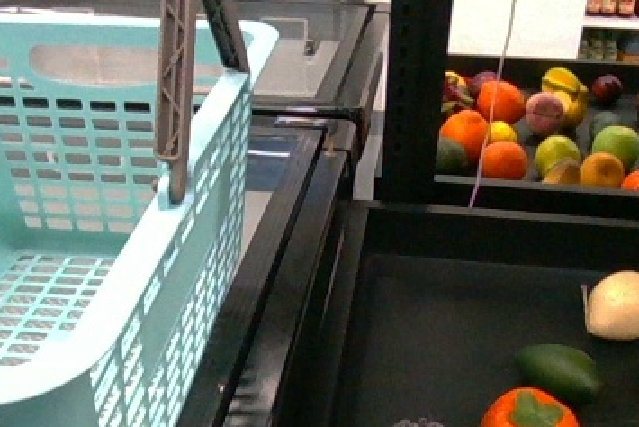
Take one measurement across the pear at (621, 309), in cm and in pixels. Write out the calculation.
Physical size ≈ 7.7 cm
Opposite edges: (621, 272), (621, 339)
Size in the image = 339 - 272 = 67 px
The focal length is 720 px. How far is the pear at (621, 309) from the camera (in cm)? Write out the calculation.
Distance = focal length · physical size / size in the image = 720 · 7.7 / 67 = 82.7 cm
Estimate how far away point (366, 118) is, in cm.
107.7
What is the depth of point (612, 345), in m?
0.821
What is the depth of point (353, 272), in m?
0.814
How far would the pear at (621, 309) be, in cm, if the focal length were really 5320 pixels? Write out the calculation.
Distance = focal length · physical size / size in the image = 5320 · 7.7 / 67 = 611.4 cm
